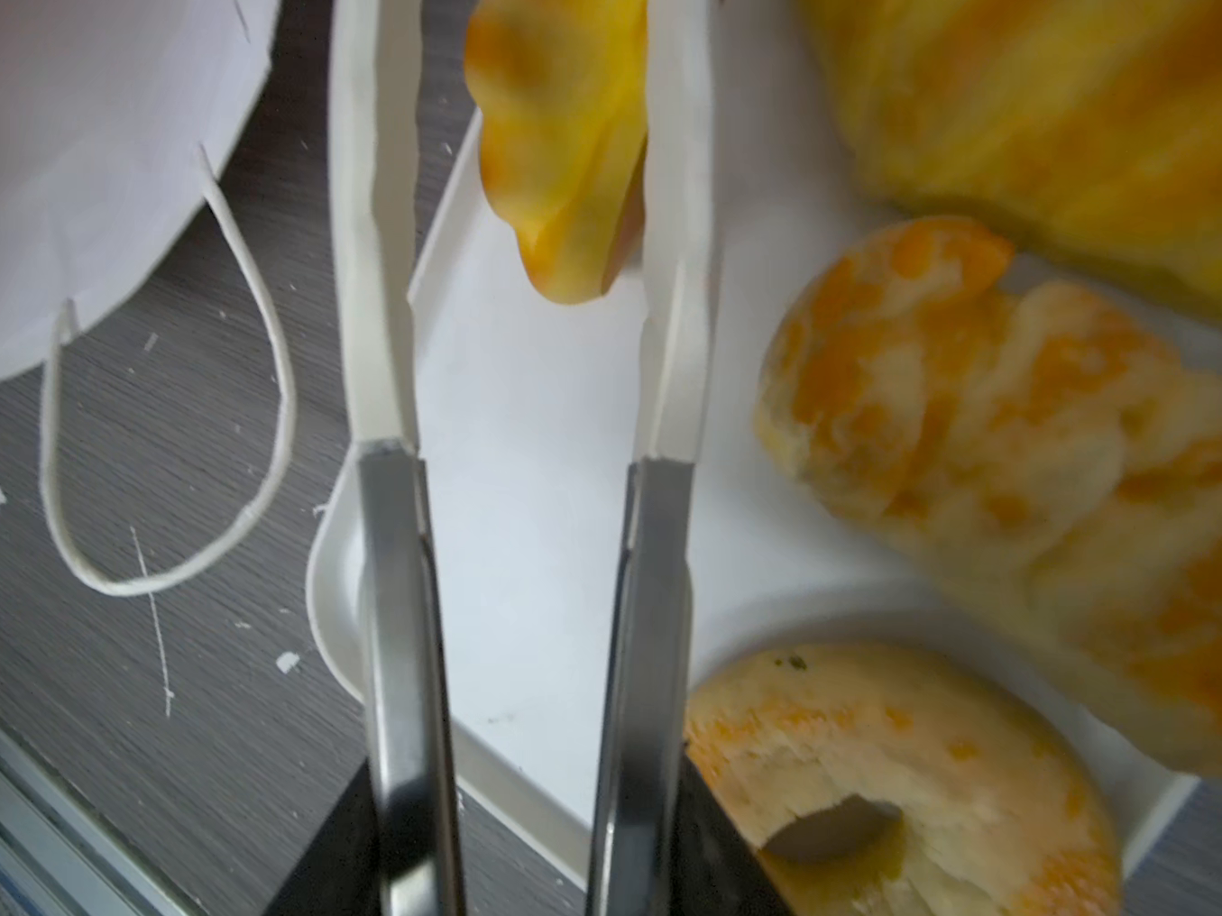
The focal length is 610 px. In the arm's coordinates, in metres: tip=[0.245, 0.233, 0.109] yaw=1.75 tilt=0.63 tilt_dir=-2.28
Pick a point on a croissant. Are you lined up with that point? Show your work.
Croissant: at (1208, 581)
Where the gripper would land if lowered straight down: (522, 777)
Error right in the picture ≈ 0.101 m
Error up in the picture ≈ 0.028 m
Picture right, in the arm's axes = (cos(yaw), sin(yaw)) = (cos(1.75), sin(1.75)) = (-0.178, 0.984)
Picture up, in the arm's axes = (-sin(yaw), cos(yaw)) = (-0.984, -0.178)
Move = error right × picture right + error up × picture up = 0.101 × (-0.178, 0.984) + 0.028 × (-0.984, -0.178) = (-0.046, 0.094) m
Goal = tip + move = (0.245, 0.233) + (-0.046, 0.094) = (0.199, 0.327) m
Length of the move = √((-0.046)² + 0.094²) = 0.105 m
Lined up (within 0.02 m)? 0.105 ≥ 0.02, so no
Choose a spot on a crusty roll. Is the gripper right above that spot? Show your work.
Crusty roll: at (558, 25)
Where the gripper would land if lowered straight down: (522, 777)
Error right in the picture ≈ -0.001 m
Error up in the picture ≈ 0.121 m
Picture right, in the arm's axes = (cos(yaw), sin(yaw)) = (cos(1.75), sin(1.75)) = (-0.178, 0.984)
Picture up, in the arm's axes = (-sin(yaw), cos(yaw)) = (-0.984, -0.178)
Move = error right × picture right + error up × picture up = -0.001 × (-0.178, 0.984) + 0.121 × (-0.984, -0.178) = (-0.119, -0.023) m
Goal = tip + move = (0.245, 0.233) + (-0.119, -0.023) = (0.126, 0.210) m
Length of the move = √((-0.119)² + (-0.023)²) = 0.121 m
Lined up (within 0.02 m)? 0.121 ≥ 0.02, so no
